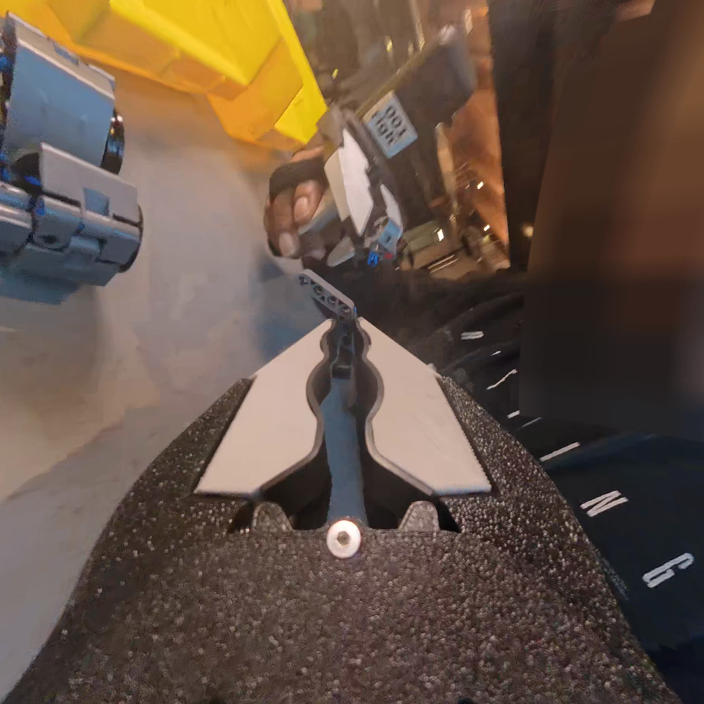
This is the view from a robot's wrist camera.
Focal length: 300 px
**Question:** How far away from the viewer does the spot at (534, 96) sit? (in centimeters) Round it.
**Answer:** 310

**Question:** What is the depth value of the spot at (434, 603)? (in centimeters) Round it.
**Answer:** 4

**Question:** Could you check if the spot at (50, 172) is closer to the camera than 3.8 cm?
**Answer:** No.

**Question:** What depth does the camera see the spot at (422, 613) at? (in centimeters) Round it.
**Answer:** 4

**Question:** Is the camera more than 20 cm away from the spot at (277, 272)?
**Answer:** Yes.

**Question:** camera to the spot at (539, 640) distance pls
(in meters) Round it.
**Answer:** 0.04

